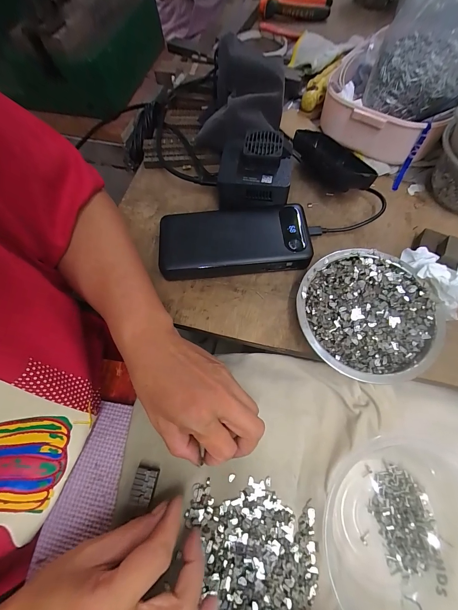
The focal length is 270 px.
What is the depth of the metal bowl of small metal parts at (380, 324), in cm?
25.1
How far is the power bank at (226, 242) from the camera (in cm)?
28.9
